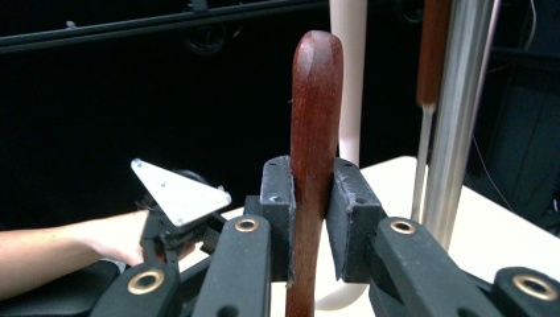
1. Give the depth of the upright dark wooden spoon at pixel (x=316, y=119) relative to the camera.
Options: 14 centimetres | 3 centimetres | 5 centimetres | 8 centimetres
8 centimetres
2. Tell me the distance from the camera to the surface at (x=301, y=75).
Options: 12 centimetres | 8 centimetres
8 centimetres
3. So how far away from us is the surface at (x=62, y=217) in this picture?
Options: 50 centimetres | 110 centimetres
110 centimetres
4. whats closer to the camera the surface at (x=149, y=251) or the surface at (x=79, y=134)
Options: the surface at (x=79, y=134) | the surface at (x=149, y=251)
the surface at (x=149, y=251)
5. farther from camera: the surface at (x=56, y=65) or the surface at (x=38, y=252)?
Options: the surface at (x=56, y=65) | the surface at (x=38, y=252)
the surface at (x=56, y=65)
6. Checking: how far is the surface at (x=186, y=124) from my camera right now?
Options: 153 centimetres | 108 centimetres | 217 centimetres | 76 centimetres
108 centimetres
